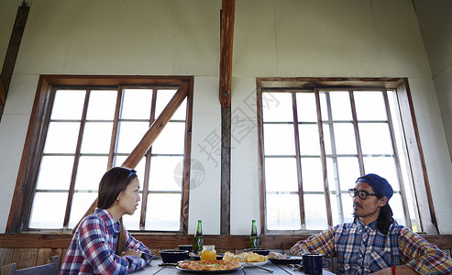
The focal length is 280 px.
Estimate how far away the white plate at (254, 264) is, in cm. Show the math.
Endpoints: (241, 263), (268, 262)
Actual size ≈ 15.1 cm
Size in pixels = √((268 - 241)² + (263 - 262)²) = 27 px
Depth = focal length · actual size / size in pixels = 280 · 15.1 / 27 = 156.6 cm
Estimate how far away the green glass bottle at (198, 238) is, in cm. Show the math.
Endpoints: (201, 220), (197, 253)
Actual size ≈ 27.3 cm
Size in pixels = √((201 - 197)² + (253 - 220)²) = 33 px
Depth = focal length · actual size / size in pixels = 280 · 27.3 / 33 = 231.6 cm
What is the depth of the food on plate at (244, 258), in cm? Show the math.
Endpoints: (222, 257), (267, 257)
Actual size ≈ 25.4 cm
Size in pixels = 267 - 222 = 45 px
Depth = focal length · actual size / size in pixels = 280 · 25.4 / 45 = 158.0 cm
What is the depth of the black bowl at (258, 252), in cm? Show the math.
Endpoints: (244, 249), (269, 253)
Actual size ≈ 16.4 cm
Size in pixels = √((269 - 244)² + (253 - 249)²) = 25 px
Depth = focal length · actual size / size in pixels = 280 · 16.4 / 25 = 183.7 cm
